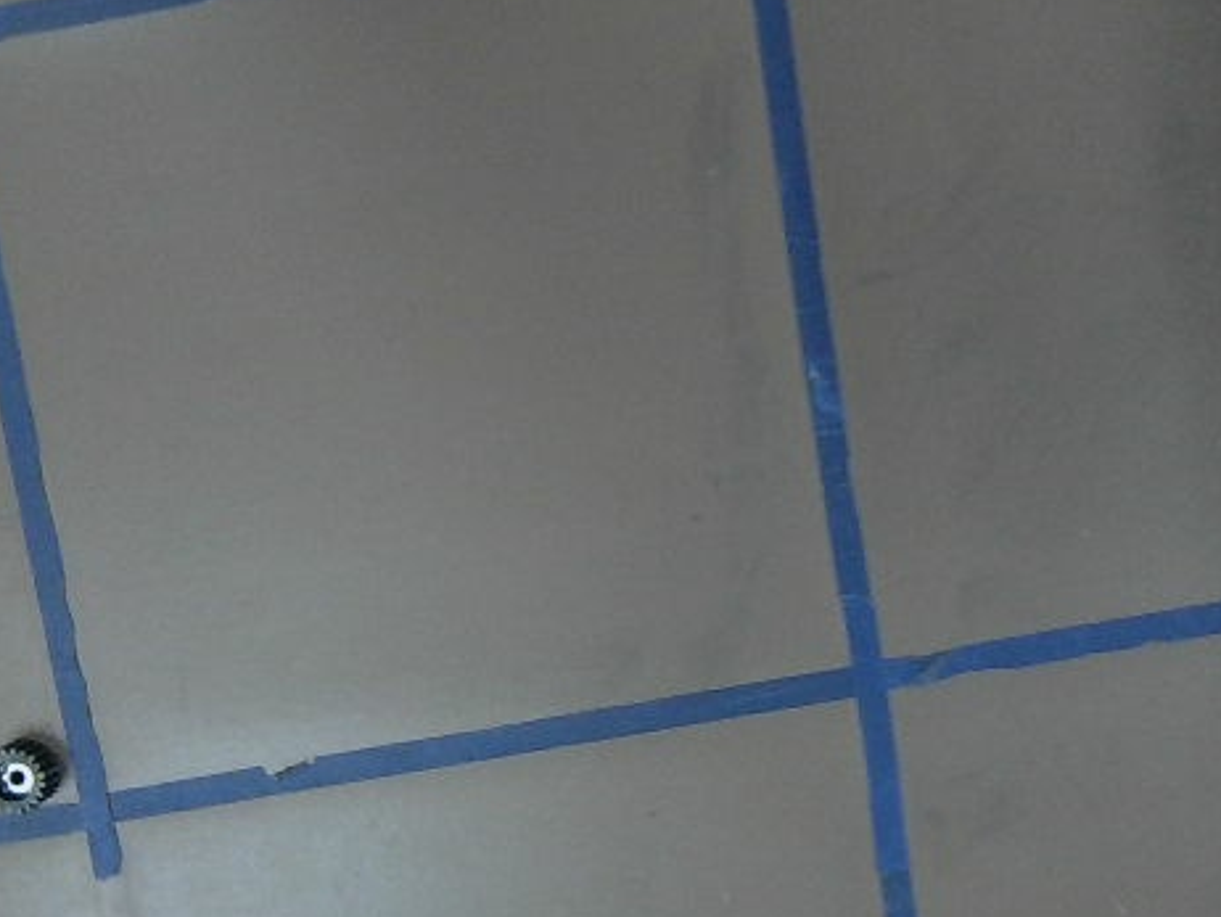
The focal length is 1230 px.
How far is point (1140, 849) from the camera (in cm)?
38.9
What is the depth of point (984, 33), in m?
0.36
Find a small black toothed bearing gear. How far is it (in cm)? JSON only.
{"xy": [22, 770], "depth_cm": 38.2}
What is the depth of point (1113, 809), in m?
0.39
